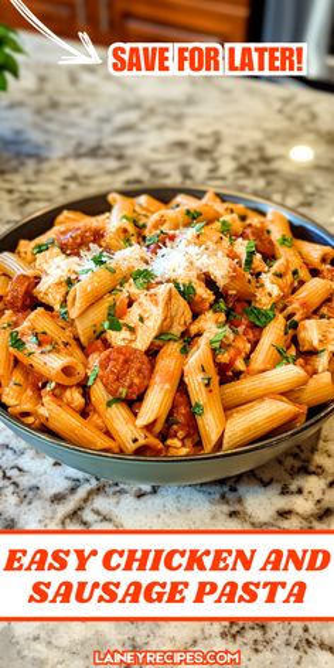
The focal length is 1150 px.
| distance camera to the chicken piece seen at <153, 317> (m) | 0.499 |
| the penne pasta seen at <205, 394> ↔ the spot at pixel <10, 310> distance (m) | 0.107 |
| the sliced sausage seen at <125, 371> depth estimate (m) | 0.492 |
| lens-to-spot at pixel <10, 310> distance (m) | 0.535 |
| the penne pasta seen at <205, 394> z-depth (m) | 0.491 |
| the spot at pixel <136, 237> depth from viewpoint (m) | 0.564 |
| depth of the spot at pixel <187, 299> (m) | 0.510 |
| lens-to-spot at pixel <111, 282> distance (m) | 0.519 |
